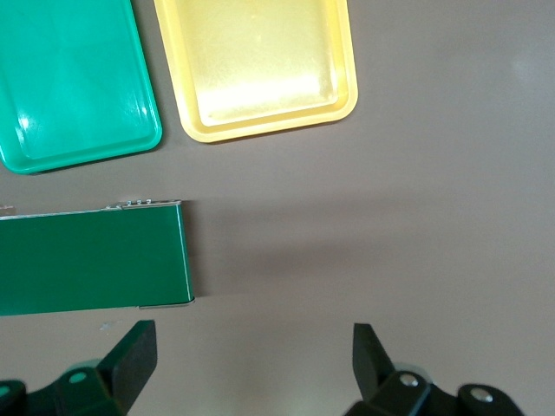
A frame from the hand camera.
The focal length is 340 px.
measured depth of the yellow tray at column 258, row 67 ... 50.2 centimetres
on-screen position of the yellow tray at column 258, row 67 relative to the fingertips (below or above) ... above
